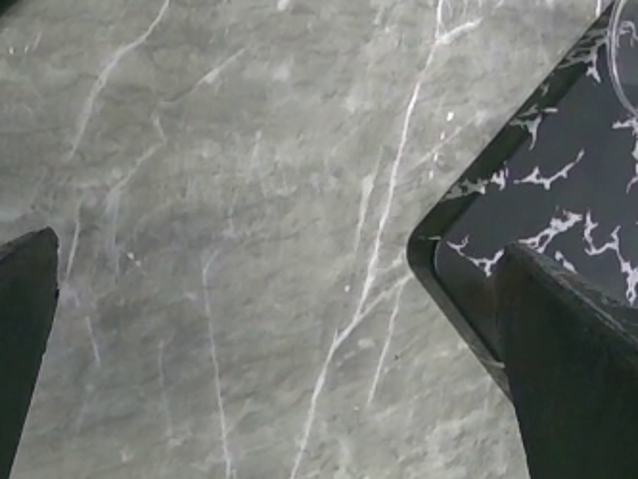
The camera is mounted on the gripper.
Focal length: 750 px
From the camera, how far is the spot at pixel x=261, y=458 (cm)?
33.4 centimeters
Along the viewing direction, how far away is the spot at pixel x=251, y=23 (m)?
0.295 meters
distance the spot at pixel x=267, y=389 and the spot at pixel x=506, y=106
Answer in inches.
7.1 inches
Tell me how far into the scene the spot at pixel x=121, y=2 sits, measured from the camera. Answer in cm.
26.7 centimeters
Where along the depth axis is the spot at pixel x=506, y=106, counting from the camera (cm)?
37.2 centimeters
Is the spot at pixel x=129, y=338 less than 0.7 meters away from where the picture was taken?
yes
